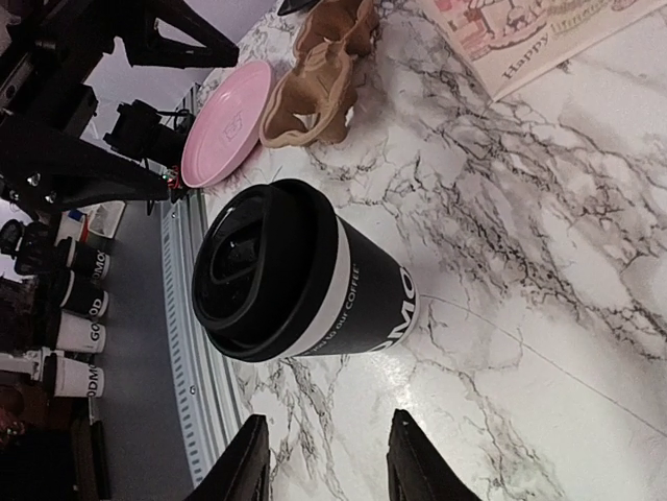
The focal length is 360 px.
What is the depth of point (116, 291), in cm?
63.9
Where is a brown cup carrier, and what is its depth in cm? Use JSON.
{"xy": [316, 93], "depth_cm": 34.8}
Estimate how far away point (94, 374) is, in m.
0.58
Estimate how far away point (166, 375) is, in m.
0.42
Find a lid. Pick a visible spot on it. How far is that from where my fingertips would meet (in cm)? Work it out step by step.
Where the fingertips would meet: at (328, 430), depth ≈ 9.4 cm
Lid: at (265, 263), depth ≈ 13.2 cm
Forward = object depth − fingertip depth = 13.2 − 9.4 = 3.8 cm
Right of the fingertips ≈ -2.3 cm
Down from the fingertips ≈ -4.6 cm
Distance = √(forward² + right² + down²) = √(3.8² + (-2.3)² + (-4.6)²) = 6.4 cm
